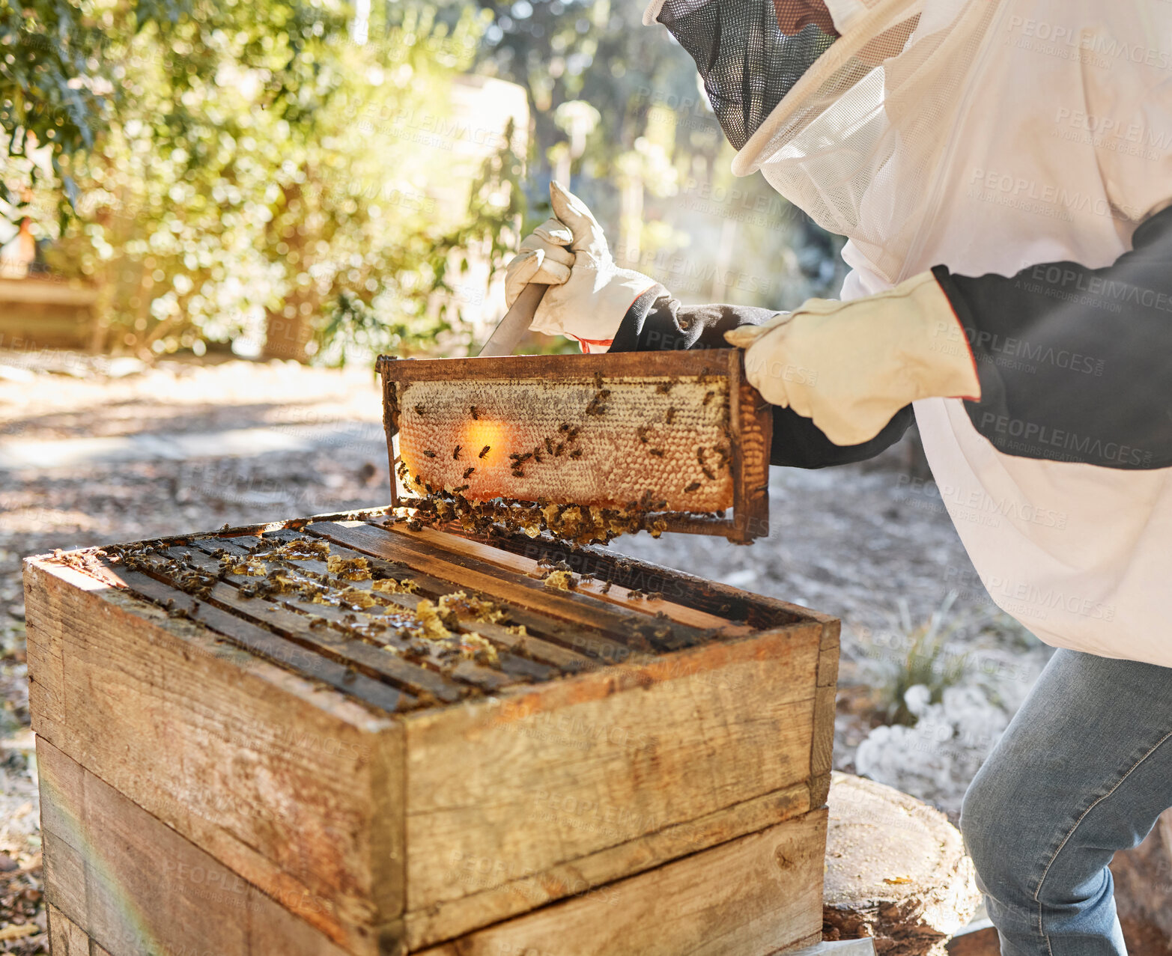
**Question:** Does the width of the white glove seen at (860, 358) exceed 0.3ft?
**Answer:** yes

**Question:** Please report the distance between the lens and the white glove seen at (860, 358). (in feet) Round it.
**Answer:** Around 4ft.

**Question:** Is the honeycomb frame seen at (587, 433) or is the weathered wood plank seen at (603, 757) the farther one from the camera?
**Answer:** The honeycomb frame is the more distant one.

